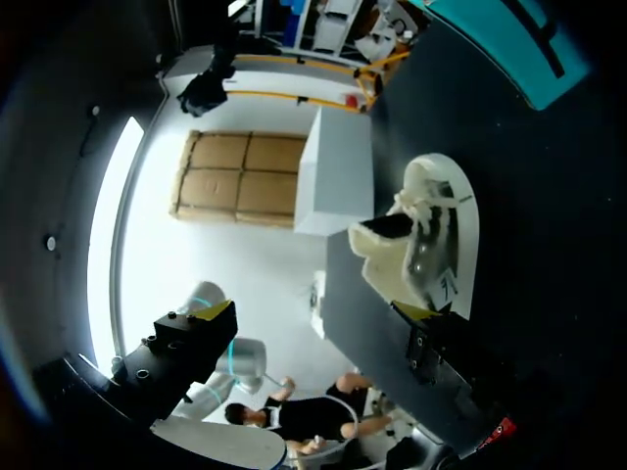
farther one between pixel (147, 282) and pixel (391, 368) = pixel (147, 282)
lens-to-pixel (186, 282) distance (centimetres) = 141
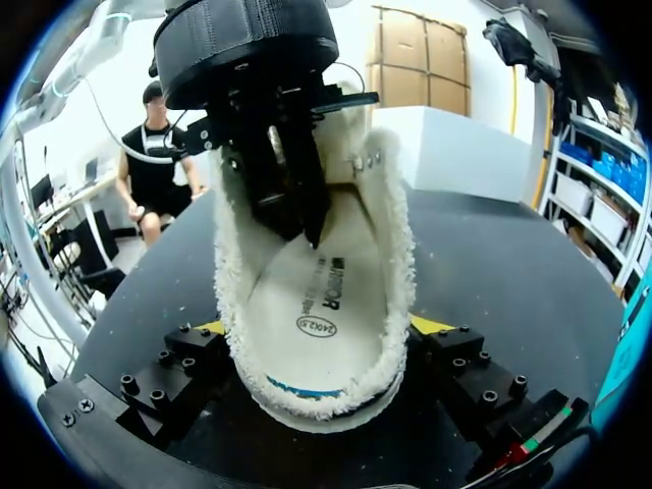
farther one between pixel (348, 95) and pixel (194, 229) = pixel (194, 229)
lens-to-pixel (508, 276) distance (centimetres) = 15
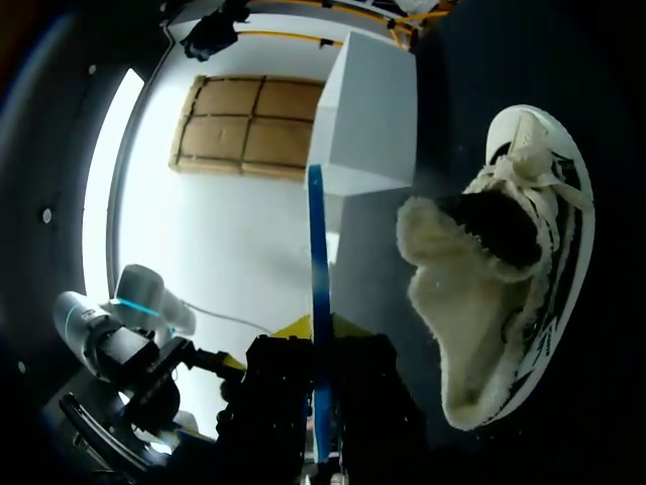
farther one between pixel (207, 364) and pixel (431, 167) = pixel (431, 167)
lens-to-pixel (361, 244) distance (centimetres) = 51
